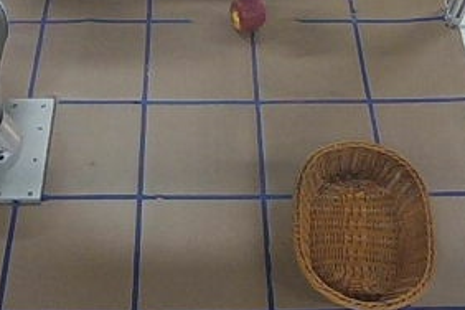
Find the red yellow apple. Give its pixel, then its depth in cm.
(246, 12), 134.3 cm
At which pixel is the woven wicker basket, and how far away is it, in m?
(365, 226), 1.126 m
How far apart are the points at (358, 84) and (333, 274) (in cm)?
47.2
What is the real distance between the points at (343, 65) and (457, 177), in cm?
35.7
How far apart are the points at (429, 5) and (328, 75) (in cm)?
33.4
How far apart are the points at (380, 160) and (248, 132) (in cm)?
27.3
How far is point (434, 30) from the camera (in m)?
1.398
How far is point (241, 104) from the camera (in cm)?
129.9
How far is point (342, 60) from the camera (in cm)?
135.7
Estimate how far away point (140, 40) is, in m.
1.396
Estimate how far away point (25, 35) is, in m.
1.397
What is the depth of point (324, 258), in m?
1.094
